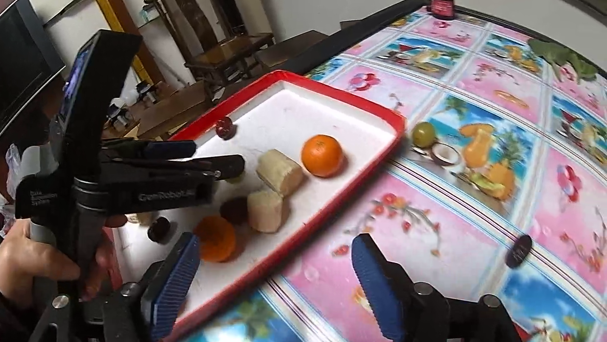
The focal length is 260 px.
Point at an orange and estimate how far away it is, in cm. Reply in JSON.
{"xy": [322, 152], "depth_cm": 21.5}
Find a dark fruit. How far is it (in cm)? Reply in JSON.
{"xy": [157, 231], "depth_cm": 23.1}
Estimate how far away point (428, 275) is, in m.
0.150
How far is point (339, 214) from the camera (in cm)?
20.9
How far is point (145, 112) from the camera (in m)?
1.232
